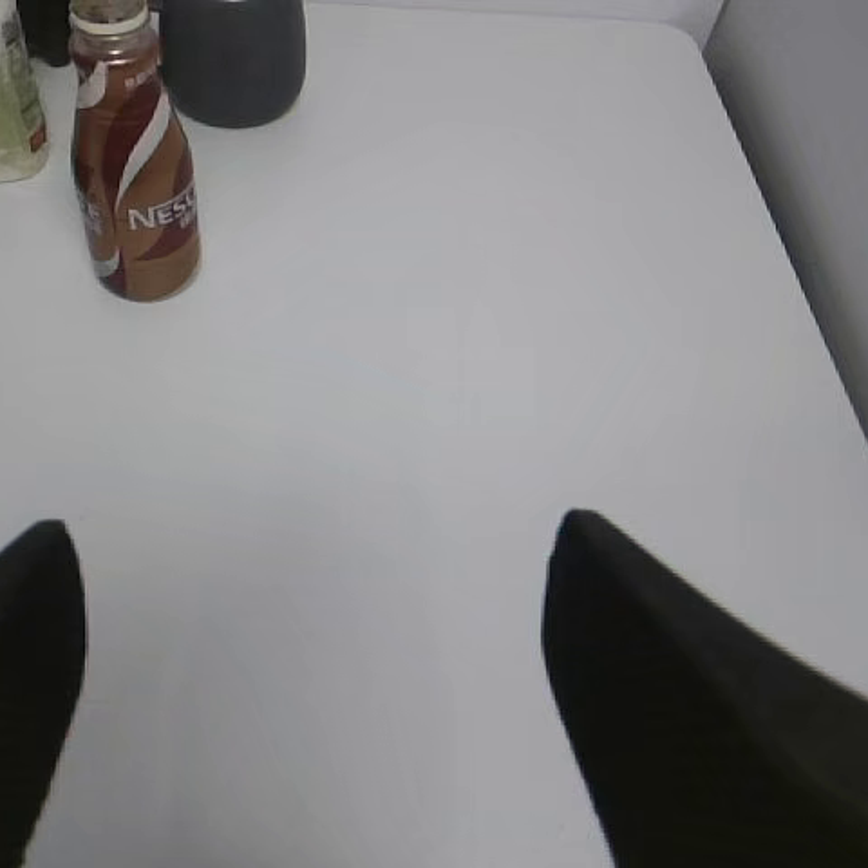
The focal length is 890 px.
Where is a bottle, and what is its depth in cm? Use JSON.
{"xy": [131, 145], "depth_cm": 38.7}
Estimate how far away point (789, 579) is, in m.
0.384
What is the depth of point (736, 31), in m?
0.615
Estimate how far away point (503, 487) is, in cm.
40.3
